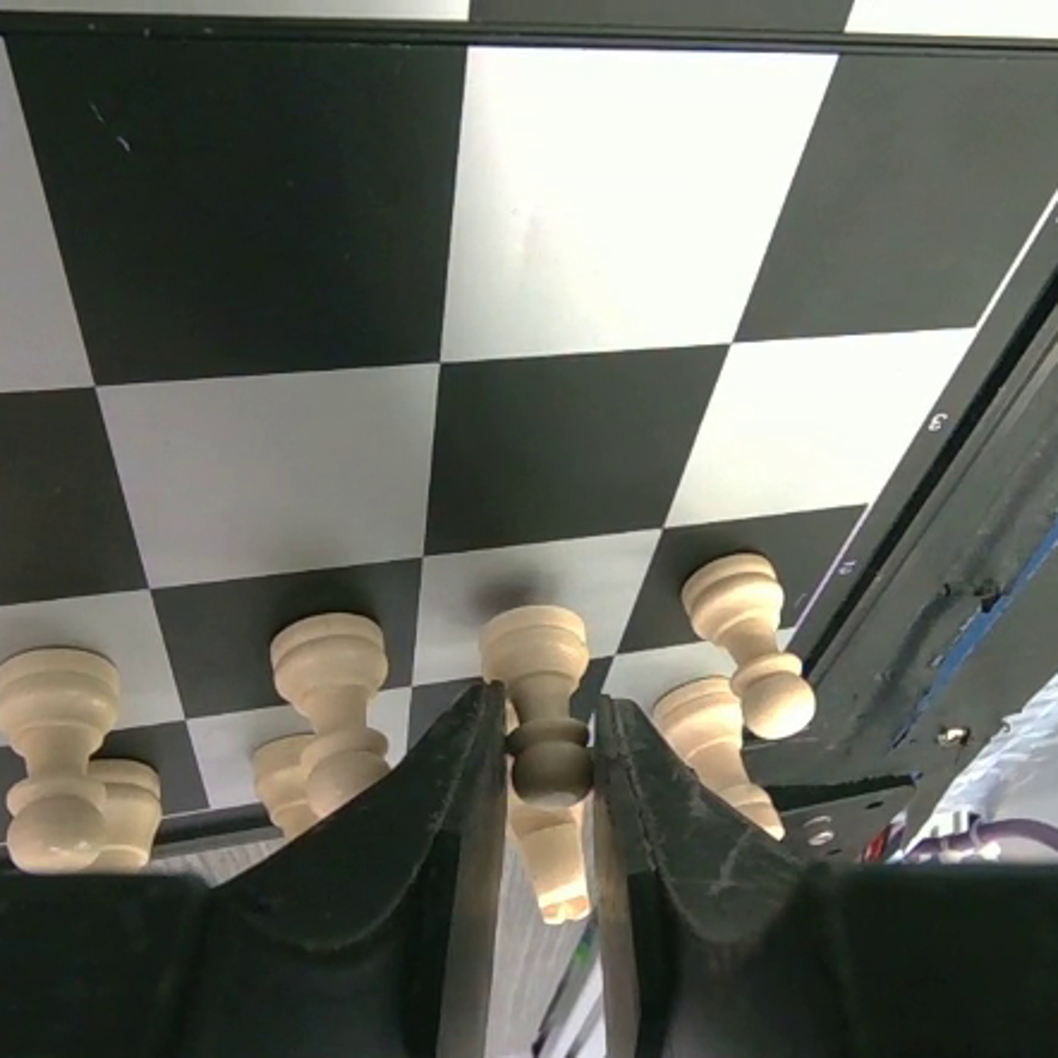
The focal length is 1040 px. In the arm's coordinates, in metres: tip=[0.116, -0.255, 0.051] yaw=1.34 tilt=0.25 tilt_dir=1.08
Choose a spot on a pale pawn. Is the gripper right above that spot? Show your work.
Pale pawn: pixel (534, 649)
Going straight down, the gripper lands at: (540, 704)
Offset right in the image ≈ 0.001 m
Offset up in the image ≈ -0.002 m
Image right, in the arm's axes = (cos(yaw), sin(yaw)) = (cos(1.34), sin(1.34)) = (0.229, 0.973)
Image up, in the arm's axes = (-sin(yaw), cos(yaw)) = (-0.973, 0.229)
Move = offset right × image right + offset up × image up = 0.001 × (0.229, 0.973) + (-0.002) × (-0.973, 0.229) = (0.002, 0.001) m
New position = tip + move = (0.116, -0.255) + (0.002, 0.001) = (0.118, -0.254) m
Length of the move = √(0.002² + 0.001²) = 0.002 m
Lined up (within 0.02 m)? 0.002 < 0.02, so yes
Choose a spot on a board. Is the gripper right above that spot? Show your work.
Board: pixel (245, 216)
Going straight down, the gripper lands at: (540, 704)
Offset right in the image ≈ -0.024 m
Offset up in the image ≈ 0.075 m
Image right, in the arm's axes = (cos(yaw), sin(yaw)) = (cos(1.34), sin(1.34)) = (0.229, 0.973)
Image up, in the arm's axes = (-sin(yaw), cos(yaw)) = (-0.973, 0.229)
Move = offset right × image right + offset up × image up = -0.024 × (0.229, 0.973) + 0.075 × (-0.973, 0.229) = (-0.078, -0.006) m
New position = tip + move = (0.116, -0.255) + (-0.078, -0.006) = (0.038, -0.261) m
Length of the move = √((-0.078)² + (-0.006)²) = 0.078 m
Lined up (within 0.02 m)? 0.078 ≥ 0.02, so no
